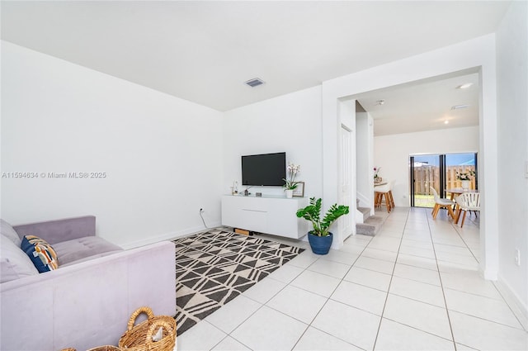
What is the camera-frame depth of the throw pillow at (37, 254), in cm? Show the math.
Edge pixels: (26, 235), (53, 270)
Actual span across the line of sight ≈ 30.2 cm
Span in the image = √((53 − 26)² + (270 − 235)²) = 44 px
Focal length ≈ 210 px
Depth = focal length × actual span ÷ span in the image = 210 × 30.2 ÷ 44 = 144.1 cm
